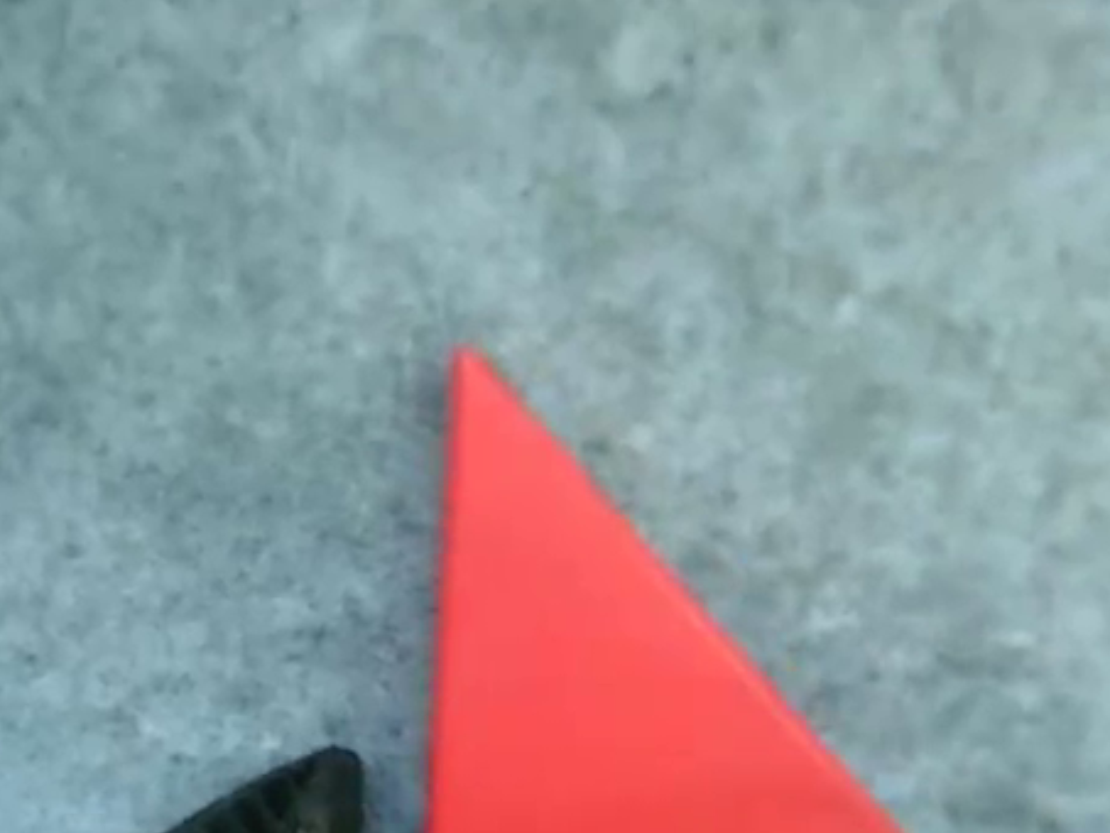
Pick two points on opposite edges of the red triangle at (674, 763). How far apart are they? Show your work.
True size ≈ 4.0 cm
Endpoints: (434, 749), (850, 774)
Size in pixels = √((850 - 434)² + (774 - 749)²) = 417 px
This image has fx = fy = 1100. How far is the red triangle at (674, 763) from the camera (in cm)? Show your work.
Distance from the camera = focal length × true size / size in pixels = 1100 × 4.0 / 417 = 10.6 cm
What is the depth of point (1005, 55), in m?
0.107
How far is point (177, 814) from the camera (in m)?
0.118
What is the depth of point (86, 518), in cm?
11.6
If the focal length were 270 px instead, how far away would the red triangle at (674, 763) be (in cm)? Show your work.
Distance from the camera = focal length × true size / size in pixels = 270 × 4.0 / 417 = 2.6 cm
